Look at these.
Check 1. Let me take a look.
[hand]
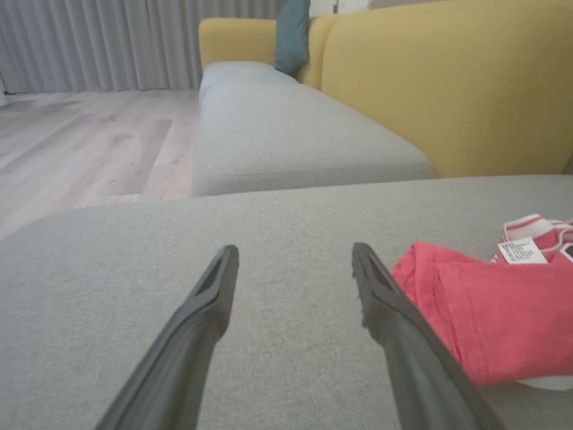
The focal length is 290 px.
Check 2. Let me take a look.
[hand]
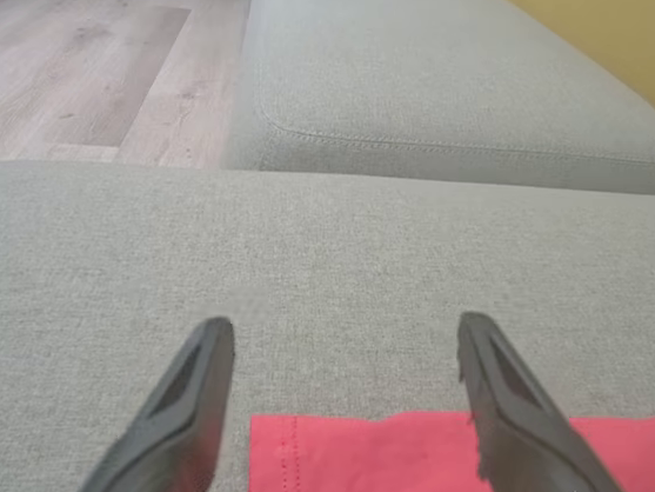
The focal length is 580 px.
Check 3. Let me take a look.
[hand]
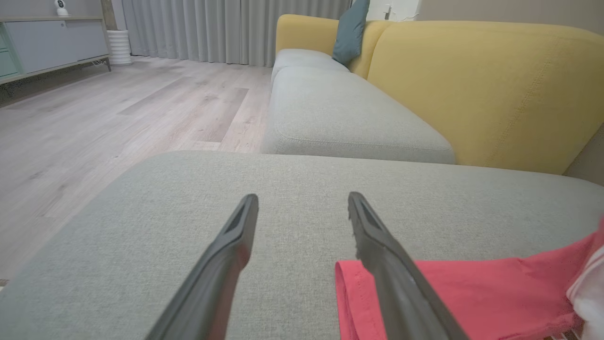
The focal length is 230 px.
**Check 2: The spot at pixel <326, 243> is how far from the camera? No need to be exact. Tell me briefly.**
I'd estimate 35cm.

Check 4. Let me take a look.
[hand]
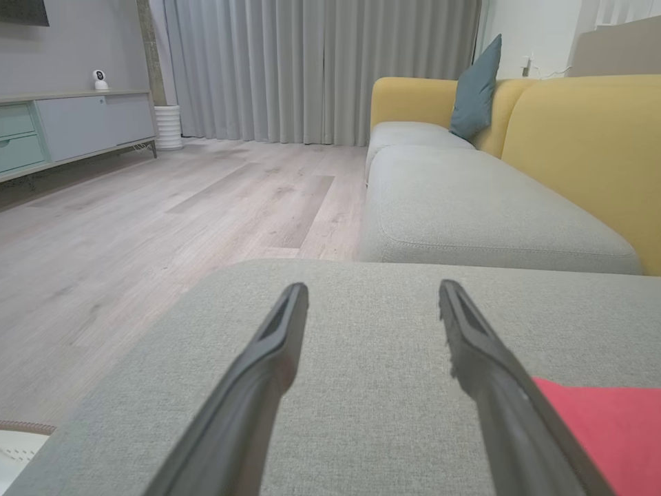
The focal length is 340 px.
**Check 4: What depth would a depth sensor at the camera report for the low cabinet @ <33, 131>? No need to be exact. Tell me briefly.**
186cm from the camera.

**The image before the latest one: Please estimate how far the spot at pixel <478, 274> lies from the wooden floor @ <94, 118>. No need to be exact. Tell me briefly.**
Best guess: 188cm.

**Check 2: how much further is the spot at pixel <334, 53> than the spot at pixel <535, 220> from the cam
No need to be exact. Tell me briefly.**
33cm behind.

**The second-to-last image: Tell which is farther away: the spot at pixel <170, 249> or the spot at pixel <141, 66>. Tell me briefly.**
The spot at pixel <141, 66>.

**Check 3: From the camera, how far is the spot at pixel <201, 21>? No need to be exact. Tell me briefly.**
Close to 304cm.

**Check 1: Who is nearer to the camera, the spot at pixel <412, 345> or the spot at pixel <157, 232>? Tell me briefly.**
The spot at pixel <412, 345> sits closer.

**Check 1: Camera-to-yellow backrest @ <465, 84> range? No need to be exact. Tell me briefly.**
About 64cm.

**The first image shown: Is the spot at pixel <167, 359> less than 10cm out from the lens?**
Yes

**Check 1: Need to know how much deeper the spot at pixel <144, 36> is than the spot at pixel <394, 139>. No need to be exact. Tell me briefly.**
I'd say 231cm.

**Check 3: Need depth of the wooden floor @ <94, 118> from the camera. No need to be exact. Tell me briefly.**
Around 135cm.

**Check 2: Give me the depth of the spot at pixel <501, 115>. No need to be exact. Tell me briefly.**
The spot at pixel <501, 115> sits about 64cm away.

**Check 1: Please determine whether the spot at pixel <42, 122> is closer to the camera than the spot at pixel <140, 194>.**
No

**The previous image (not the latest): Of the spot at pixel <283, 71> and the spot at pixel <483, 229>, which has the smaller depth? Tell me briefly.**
The spot at pixel <483, 229> is closer.

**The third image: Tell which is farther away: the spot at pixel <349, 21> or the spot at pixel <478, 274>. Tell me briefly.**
I think the spot at pixel <349, 21>.

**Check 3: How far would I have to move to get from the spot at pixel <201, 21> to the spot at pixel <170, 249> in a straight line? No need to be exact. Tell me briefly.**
About 378cm, straight-line.

